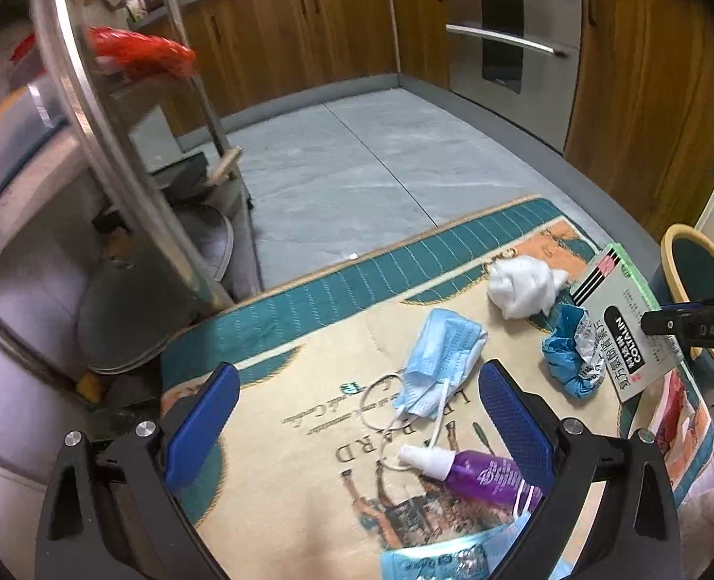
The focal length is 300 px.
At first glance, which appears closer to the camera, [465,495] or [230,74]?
[465,495]

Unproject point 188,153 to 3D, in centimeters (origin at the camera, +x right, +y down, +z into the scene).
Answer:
(-86.7, -69.4, 124.5)

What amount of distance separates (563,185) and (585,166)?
119 millimetres

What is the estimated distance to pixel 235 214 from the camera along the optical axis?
2.024 feet

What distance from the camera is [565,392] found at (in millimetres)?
199

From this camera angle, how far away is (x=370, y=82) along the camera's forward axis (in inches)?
51.47

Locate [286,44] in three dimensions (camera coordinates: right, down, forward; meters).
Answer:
(-0.333, -1.146, 1.023)

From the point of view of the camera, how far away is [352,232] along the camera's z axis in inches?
27.26

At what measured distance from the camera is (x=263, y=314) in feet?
0.92

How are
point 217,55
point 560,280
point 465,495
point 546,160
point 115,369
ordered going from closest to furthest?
point 465,495 < point 560,280 < point 115,369 < point 546,160 < point 217,55

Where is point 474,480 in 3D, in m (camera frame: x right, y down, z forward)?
(0.076, 0.125, 0.156)

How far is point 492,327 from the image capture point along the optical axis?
0.816ft

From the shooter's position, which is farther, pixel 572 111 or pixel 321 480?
pixel 572 111

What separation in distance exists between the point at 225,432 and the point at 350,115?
4.255 ft

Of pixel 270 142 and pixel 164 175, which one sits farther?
pixel 270 142

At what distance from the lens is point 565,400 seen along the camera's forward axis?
0.638 feet

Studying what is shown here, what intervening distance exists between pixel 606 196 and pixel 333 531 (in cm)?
86.1

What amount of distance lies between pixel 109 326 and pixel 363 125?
3.639 feet

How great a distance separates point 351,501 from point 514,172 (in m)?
0.92

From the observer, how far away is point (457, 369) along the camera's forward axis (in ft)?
0.70

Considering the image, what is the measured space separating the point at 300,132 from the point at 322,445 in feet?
4.01

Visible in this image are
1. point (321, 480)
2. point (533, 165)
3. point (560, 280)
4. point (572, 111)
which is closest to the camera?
point (321, 480)

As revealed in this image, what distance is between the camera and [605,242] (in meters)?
0.57
